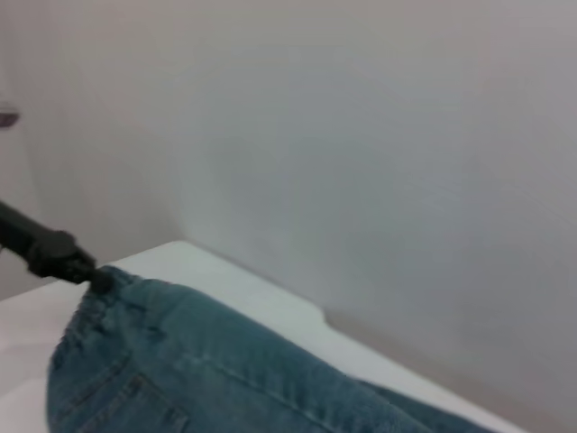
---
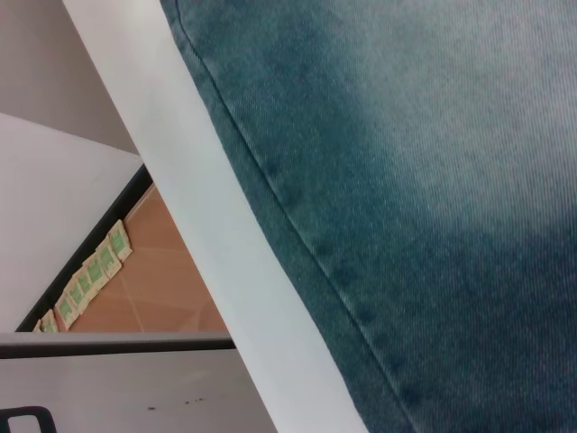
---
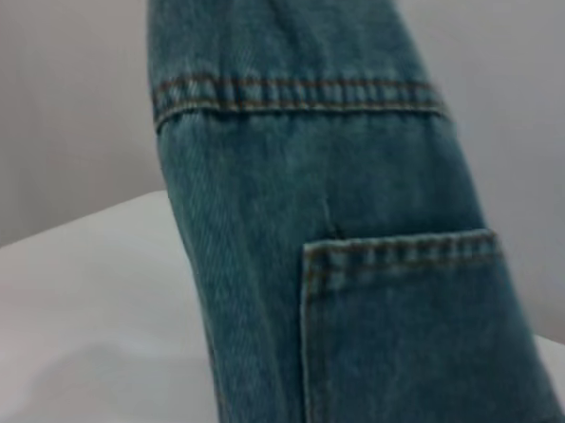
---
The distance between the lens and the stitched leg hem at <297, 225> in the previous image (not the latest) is 24.8 cm.
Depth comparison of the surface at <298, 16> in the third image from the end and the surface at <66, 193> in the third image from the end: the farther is the surface at <66, 193> in the third image from the end.
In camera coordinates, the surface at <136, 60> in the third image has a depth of 66.8 cm.
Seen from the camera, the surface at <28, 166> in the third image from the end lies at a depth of 143.9 cm.
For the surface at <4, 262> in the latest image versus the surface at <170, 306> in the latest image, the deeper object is the surface at <4, 262> in the latest image.
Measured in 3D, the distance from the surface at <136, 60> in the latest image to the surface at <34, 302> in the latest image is 29.3 cm.
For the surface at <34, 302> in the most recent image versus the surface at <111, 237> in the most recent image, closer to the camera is the surface at <34, 302> in the most recent image.
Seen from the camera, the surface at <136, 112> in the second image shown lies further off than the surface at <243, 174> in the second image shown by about 6.5 cm.
